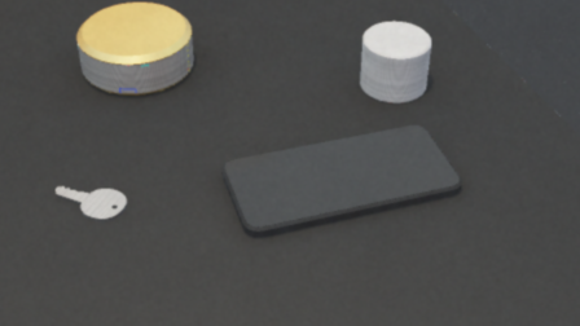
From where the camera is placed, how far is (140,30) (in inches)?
27.08

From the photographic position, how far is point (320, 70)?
711 millimetres

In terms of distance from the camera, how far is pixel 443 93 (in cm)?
68.8

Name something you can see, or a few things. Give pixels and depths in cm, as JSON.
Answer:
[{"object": "key", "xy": [96, 203], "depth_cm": 58.7}, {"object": "can", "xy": [135, 48], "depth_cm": 66.9}, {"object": "phone", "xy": [338, 180], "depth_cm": 59.8}]

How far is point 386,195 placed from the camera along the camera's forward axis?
23.08 inches

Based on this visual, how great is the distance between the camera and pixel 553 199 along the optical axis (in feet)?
1.957

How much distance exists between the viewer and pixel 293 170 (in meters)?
0.605

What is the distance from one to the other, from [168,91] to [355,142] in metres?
0.154

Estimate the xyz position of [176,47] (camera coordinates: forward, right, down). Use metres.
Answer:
(0.675, -0.083, -0.085)

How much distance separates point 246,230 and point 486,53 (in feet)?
0.918

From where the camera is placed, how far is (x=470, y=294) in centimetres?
53.3

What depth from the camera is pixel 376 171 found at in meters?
0.605

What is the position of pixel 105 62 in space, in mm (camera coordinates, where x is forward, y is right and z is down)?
(663, -133, -72)

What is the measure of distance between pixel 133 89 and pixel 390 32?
0.194 m
